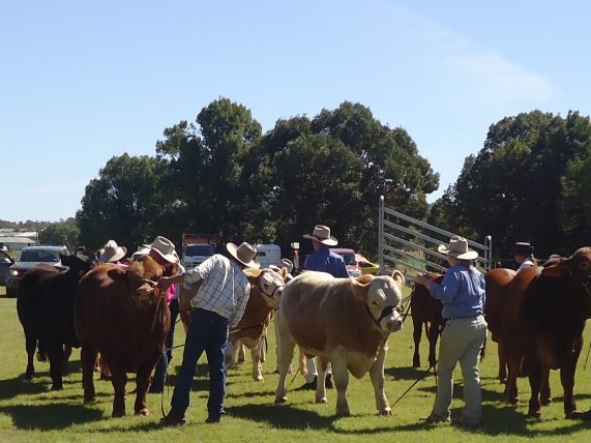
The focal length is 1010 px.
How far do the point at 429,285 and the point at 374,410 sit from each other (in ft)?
5.62

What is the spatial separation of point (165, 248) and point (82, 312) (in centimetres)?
117

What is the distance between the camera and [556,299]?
32.2ft

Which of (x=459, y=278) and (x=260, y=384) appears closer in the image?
(x=459, y=278)

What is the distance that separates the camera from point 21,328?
2022 centimetres

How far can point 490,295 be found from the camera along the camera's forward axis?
11.9m

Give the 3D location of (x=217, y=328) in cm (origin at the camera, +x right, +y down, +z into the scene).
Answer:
(-72, 99, 933)

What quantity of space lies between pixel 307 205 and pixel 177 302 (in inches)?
1671

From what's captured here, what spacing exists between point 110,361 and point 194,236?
4885 centimetres

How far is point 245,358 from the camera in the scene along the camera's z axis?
15.5m

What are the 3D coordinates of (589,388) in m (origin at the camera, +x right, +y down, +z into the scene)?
(3.65, 2.08, 12.73)

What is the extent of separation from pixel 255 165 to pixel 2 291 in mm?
22078

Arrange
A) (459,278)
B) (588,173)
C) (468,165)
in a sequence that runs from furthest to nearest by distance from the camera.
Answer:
(468,165), (588,173), (459,278)

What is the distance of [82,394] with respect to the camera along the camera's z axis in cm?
1129

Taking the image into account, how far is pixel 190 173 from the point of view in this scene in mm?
59800

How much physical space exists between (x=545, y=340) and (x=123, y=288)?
4.10 metres

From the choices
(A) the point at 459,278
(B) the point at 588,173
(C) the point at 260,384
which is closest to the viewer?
(A) the point at 459,278

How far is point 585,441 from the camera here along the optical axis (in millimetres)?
9015

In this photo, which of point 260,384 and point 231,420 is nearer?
point 231,420

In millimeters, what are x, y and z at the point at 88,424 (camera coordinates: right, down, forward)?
(-1912, 1876, 9259)

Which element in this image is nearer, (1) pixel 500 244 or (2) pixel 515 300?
(2) pixel 515 300

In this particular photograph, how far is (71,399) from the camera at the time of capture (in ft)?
35.9

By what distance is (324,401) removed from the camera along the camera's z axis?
36.4 ft
